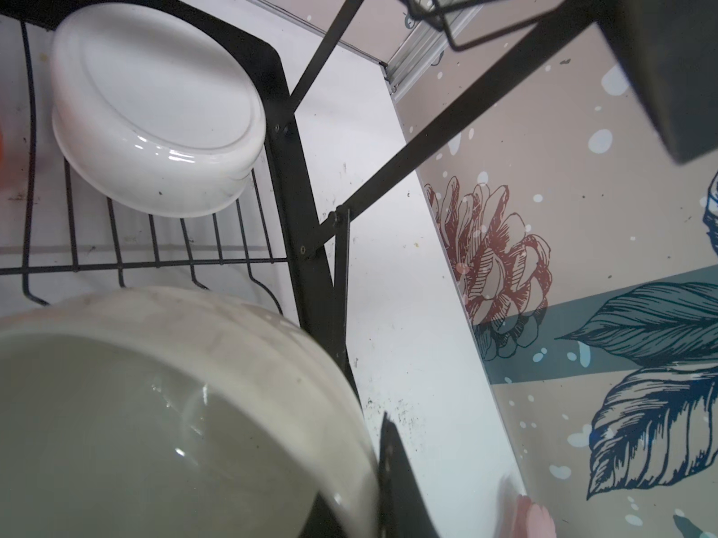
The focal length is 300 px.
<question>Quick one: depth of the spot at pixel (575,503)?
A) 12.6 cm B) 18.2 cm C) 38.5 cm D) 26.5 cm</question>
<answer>C</answer>
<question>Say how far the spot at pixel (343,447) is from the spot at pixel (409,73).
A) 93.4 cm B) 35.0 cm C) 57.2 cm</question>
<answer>C</answer>
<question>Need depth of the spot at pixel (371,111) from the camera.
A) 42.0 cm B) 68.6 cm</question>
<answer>A</answer>
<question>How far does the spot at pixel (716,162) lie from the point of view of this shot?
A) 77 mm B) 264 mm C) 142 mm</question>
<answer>B</answer>
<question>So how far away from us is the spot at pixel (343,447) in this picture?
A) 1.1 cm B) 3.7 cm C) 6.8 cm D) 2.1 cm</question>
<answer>C</answer>
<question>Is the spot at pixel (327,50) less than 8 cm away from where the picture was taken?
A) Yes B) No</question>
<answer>B</answer>
